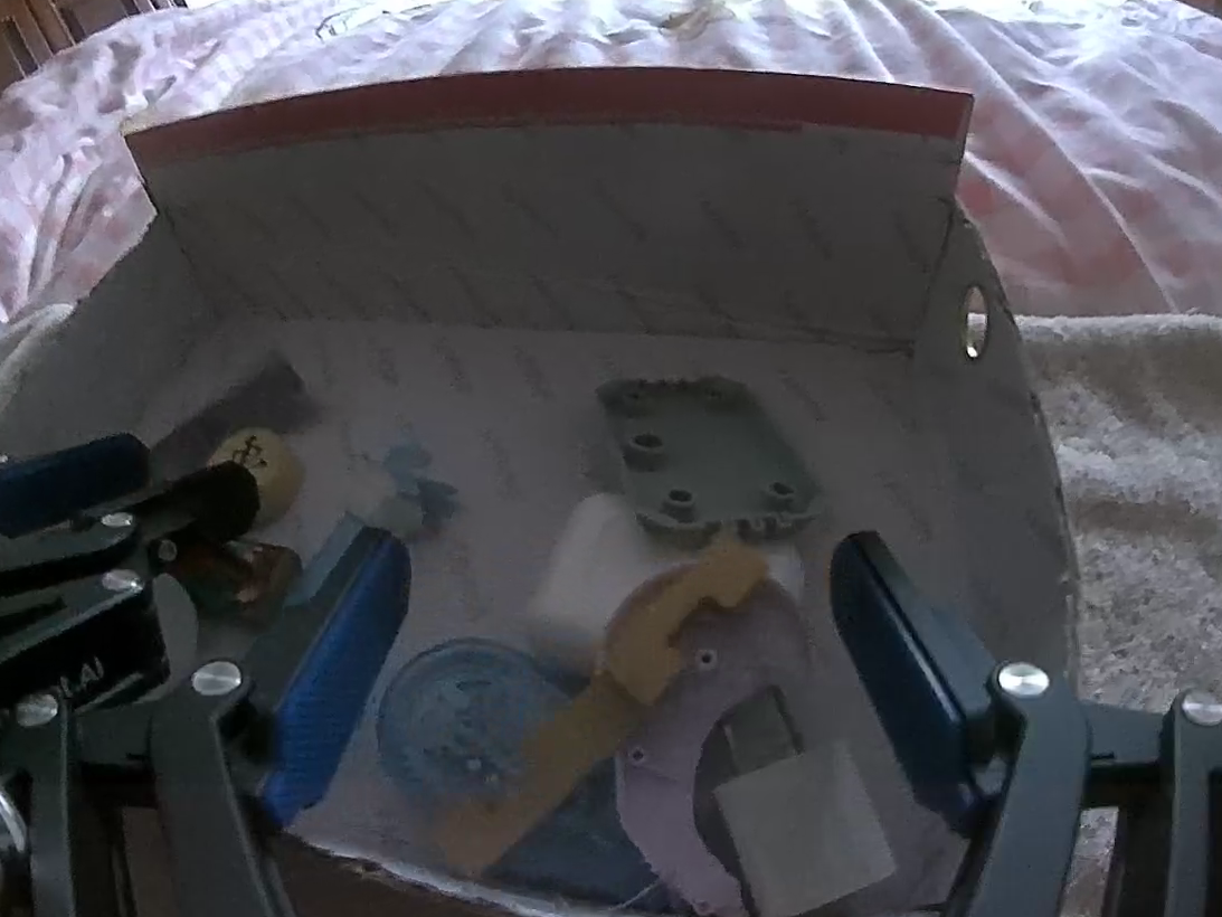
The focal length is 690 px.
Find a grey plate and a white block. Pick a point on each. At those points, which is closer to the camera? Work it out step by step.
Grey plate: at (701, 456), depth ≈ 15.9 cm
White block: at (802, 837), depth ≈ 9.1 cm
Compare the depths: 9.1 < 15.9
Closer: white block
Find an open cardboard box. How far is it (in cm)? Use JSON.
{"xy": [533, 221], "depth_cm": 19.6}
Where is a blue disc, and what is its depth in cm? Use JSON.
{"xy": [466, 725], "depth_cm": 12.3}
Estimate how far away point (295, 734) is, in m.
0.066
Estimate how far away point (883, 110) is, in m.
0.145
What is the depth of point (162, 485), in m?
0.127
